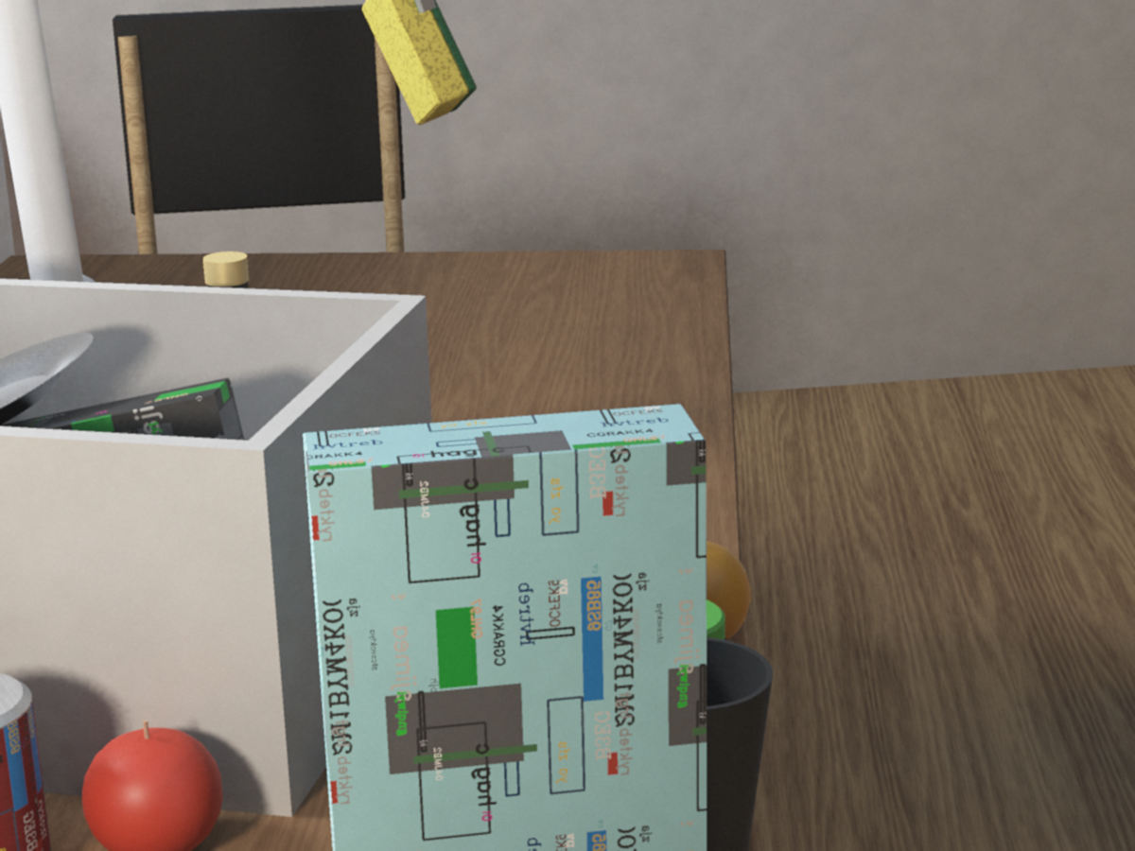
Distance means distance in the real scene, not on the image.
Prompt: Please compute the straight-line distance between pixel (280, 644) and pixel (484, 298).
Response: 106cm

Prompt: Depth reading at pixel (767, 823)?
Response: 244cm

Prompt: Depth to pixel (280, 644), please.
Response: 111cm

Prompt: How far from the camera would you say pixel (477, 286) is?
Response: 219cm

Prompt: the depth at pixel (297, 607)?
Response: 114cm

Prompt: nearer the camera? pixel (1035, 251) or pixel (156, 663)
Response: Pixel (156, 663)

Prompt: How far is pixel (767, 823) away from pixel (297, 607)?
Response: 141cm

